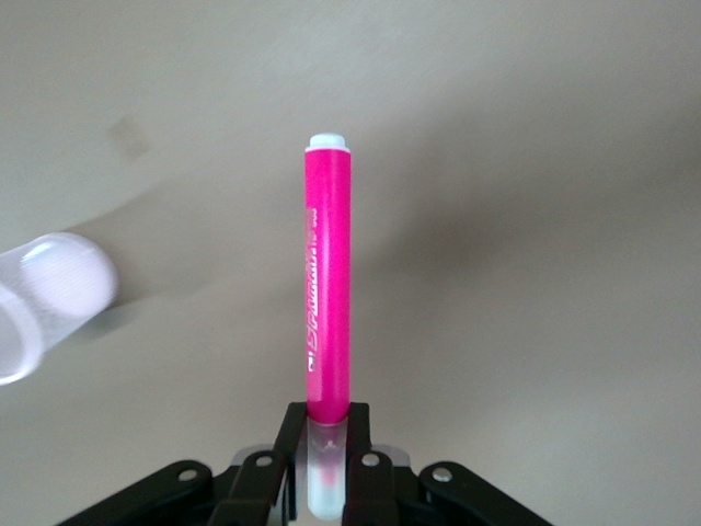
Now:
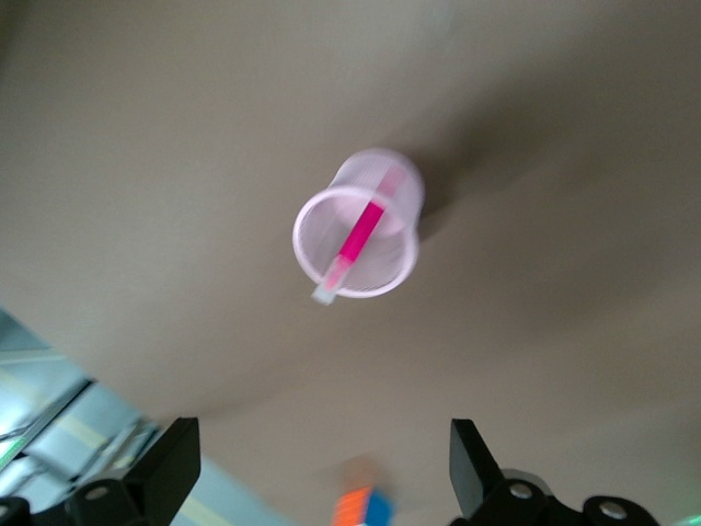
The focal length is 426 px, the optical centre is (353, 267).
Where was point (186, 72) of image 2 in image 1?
out of view
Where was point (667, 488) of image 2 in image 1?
out of view
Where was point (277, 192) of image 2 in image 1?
out of view
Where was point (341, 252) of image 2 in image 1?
out of view
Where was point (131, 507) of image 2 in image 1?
on the gripper
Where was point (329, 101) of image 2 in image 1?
[20, 180]
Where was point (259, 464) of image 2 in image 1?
out of view
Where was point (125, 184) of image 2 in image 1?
out of view
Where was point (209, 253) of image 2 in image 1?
out of view
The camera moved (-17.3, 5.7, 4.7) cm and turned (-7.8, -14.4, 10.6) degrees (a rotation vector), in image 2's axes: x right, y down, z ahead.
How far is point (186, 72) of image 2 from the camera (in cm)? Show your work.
Same point in image 1: out of view, so can't triangulate
Estimated depth ≈ 35.9 cm
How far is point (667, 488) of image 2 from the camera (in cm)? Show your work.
Same point in image 1: out of view, so can't triangulate
Estimated depth ≈ 51.2 cm
